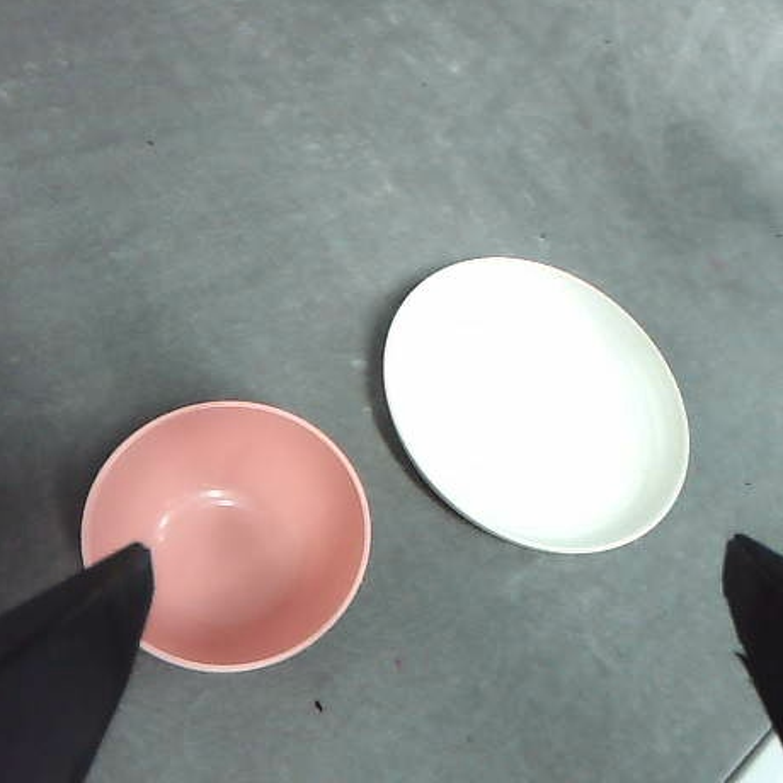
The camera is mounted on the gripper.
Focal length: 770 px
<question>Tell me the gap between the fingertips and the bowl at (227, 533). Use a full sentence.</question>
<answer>Measured from the fingertips, the bowl at (227, 533) is 28.9 cm away.</answer>
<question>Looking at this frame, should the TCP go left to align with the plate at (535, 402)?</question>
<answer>nope</answer>
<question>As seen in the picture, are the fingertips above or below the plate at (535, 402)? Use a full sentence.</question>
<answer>In the picture, the fingertips are below the plate at (535, 402).</answer>
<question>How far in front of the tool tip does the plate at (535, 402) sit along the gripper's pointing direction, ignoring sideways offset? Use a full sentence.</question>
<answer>For the fingertips to be even with the plate at (535, 402), the arm must advance 35.3 cm.</answer>
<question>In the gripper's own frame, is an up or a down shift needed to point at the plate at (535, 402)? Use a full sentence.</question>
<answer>To aim directly at the plate at (535, 402), the end effector must shift, in its own frame, down.</answer>
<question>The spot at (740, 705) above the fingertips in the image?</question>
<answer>Nope.</answer>
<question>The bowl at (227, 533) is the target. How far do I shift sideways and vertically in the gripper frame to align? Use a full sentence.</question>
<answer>To line the gripper up with the bowl at (227, 533) in its own frame, it should move 10.8 cm left and 13.8 cm down.</answer>
